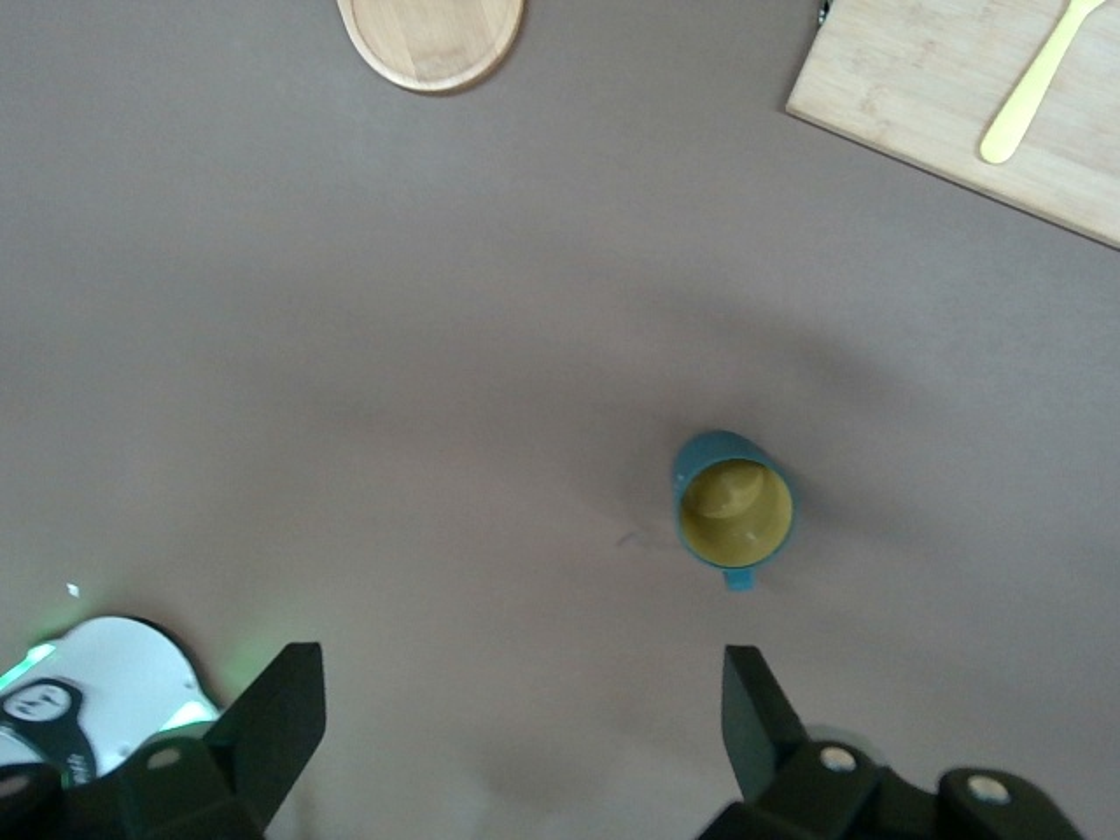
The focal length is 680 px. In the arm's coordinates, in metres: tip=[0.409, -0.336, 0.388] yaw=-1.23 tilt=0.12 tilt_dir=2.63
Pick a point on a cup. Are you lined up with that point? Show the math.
Cup: at (732, 497)
Going straight down, the gripper lands at: (598, 421)
Error right in the picture ≈ 0.106 m
Error up in the picture ≈ -0.058 m
Picture right, in the arm's axes = (cos(yaw), sin(yaw)) = (cos(-1.23), sin(-1.23)) = (0.334, -0.942)
Picture up, in the arm's axes = (-sin(yaw), cos(yaw)) = (0.942, 0.334)
Move = error right · picture right + error up · picture up = 0.106 · (0.334, -0.942) + (-0.058) · (0.942, 0.334) = (-0.019, -0.119) m
New position = tip + move = (0.409, -0.336) + (-0.019, -0.119) = (0.390, -0.455) m
Length of the move = √((-0.019)² + (-0.119)²) = 0.121 m
Lined up (within 0.02 m)? 0.121 ≥ 0.02, so no
